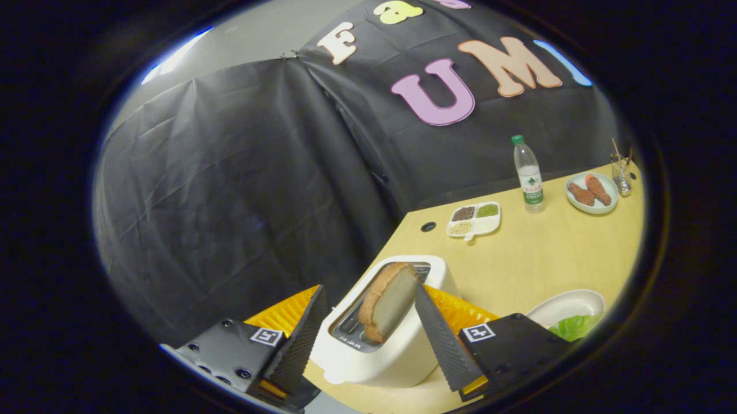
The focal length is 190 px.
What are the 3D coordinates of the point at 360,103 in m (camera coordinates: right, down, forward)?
(-0.064, -0.627, 0.782)

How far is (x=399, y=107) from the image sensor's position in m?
0.713

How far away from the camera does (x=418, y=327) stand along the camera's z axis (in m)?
0.145

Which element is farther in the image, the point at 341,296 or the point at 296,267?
the point at 341,296

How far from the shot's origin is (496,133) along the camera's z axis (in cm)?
55.6

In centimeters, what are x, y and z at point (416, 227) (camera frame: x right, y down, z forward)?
(16.6, 5.8, 71.5)

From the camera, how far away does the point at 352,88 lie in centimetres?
74.7

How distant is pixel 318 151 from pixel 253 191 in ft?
1.179

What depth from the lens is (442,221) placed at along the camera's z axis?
2.116 ft

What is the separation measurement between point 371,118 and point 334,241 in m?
0.680

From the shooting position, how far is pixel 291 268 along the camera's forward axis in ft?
2.010

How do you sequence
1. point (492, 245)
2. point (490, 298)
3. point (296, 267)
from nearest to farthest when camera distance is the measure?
1. point (490, 298)
2. point (492, 245)
3. point (296, 267)

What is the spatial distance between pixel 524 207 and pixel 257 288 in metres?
0.892

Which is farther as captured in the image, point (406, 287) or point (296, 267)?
point (296, 267)

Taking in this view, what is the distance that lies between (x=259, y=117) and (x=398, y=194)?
2.582ft

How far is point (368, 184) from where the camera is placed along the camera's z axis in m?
0.873

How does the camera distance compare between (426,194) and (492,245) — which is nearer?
(492,245)

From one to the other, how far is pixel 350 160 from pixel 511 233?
28.38 inches

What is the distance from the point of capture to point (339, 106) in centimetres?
80.2

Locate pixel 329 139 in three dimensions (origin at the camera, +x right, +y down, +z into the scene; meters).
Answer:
(-0.202, -0.394, 0.788)

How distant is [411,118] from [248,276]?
0.955 m

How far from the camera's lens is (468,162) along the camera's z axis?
2.321 feet

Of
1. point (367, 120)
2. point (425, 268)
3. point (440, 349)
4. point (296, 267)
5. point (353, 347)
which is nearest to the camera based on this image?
point (440, 349)
